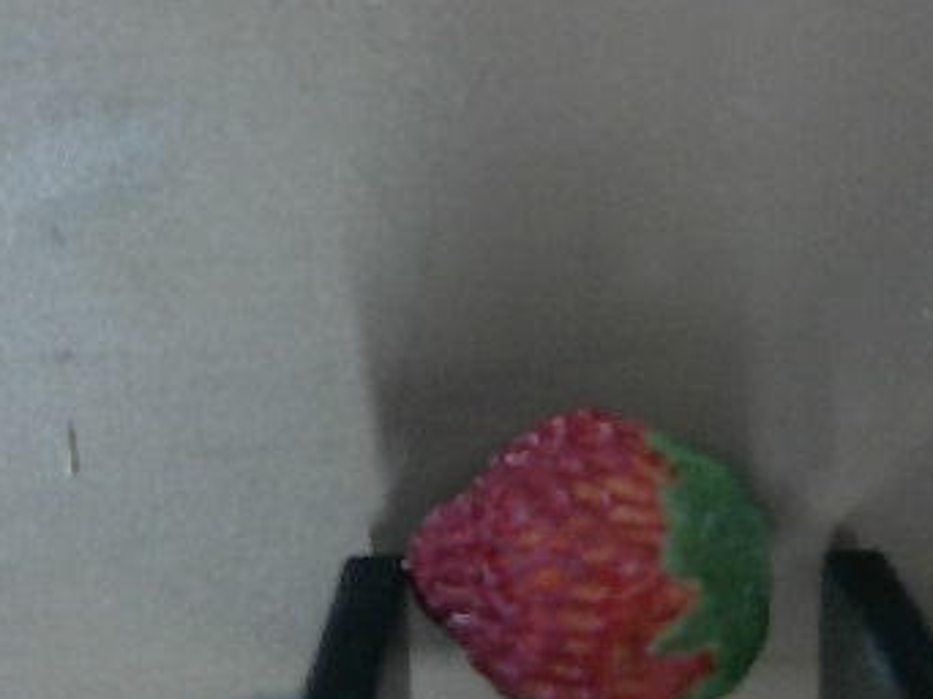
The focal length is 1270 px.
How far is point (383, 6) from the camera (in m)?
0.133
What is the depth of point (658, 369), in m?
0.144
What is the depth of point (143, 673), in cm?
15.8
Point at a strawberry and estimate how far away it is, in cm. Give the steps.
Position in the image: (596, 574)
Endpoints: (501, 454), (713, 697)
Apparent size = sqrt((713 - 501)^2 + (697 - 454)^2) = 322 px
Actual size: about 3.2 cm
Distance from the camera = focal length * actual size / apparent size = 1270 * 3.2 / 322 = 12.6 cm
